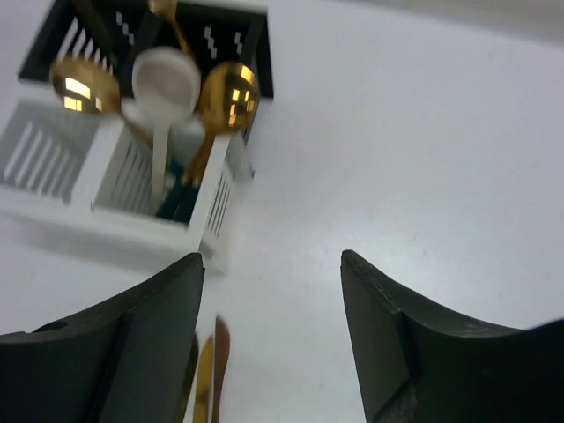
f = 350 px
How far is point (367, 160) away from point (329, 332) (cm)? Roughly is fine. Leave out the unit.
19
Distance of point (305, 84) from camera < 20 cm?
No
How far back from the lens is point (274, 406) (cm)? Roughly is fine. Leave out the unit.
33
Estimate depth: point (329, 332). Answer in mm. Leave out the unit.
347
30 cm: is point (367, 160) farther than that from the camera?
Yes
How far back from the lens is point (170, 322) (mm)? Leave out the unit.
105
